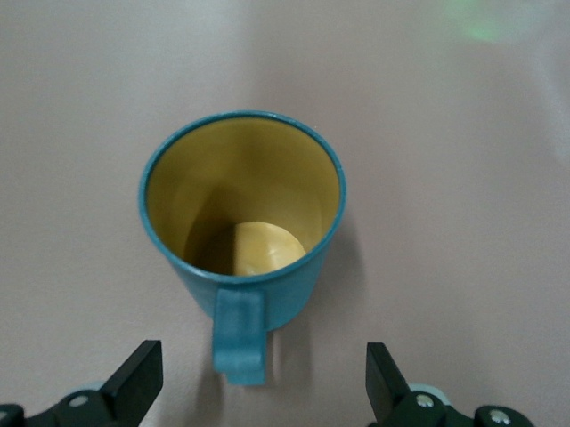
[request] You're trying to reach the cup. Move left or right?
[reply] Left.
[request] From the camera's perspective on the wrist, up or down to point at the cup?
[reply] Up.
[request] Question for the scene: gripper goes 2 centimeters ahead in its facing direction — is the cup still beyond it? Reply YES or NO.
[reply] YES.
